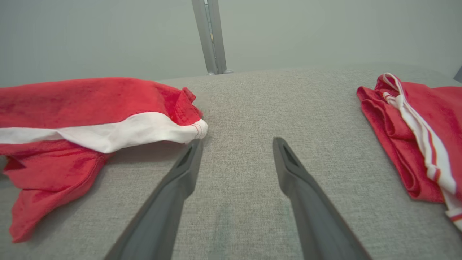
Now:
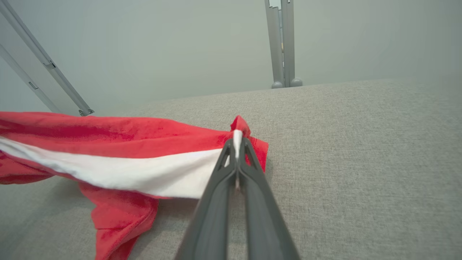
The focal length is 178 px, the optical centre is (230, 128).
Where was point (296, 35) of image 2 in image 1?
[223, 28]
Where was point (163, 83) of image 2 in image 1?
[89, 72]
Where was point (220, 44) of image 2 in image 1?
[149, 31]
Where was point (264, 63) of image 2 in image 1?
[196, 54]
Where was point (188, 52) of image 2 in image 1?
[115, 38]
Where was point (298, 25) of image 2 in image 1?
[224, 19]
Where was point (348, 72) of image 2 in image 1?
[270, 64]
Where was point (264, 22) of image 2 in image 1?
[192, 13]
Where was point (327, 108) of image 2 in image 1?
[228, 90]
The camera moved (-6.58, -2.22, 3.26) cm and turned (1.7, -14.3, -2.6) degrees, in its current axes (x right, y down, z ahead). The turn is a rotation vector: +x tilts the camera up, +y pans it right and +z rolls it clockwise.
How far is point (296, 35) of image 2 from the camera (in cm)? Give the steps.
Match in image 1: (223, 28)
Lens distortion: small
With the camera's turn undone = (223, 28) rotated by (-1.7, 14.3, 2.6) degrees = (272, 33)
Parallax in x = 272 − 296 = -24 px
Pixels from centre = 272 − 230 = 42 px
Depth = (focal length × move right − pixels from centre × move ahead) / parallax = (178 × (-6.58) − 42 × 3.26) / (-24) = (-1171.24 − 136.92) / (-24) = -1308.16 / (-24) = 54.5 cm
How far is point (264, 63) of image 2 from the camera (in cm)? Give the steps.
Match in image 1: (196, 54)
Lens distortion: small
With the camera's turn undone = (196, 54) rotated by (-1.7, 14.3, 2.6) degrees = (244, 61)
Parallax in x = 244 − 264 = -20 px
Pixels from centre = 244 − 230 = 14 px
Depth = (focal length × move right − pixels from centre × move ahead) / parallax = (178 × (-6.58) − 14 × 3.26) / (-20) = (-1171.24 − 45.64) / (-20) = -1216.88 / (-20) = 60.8 cm
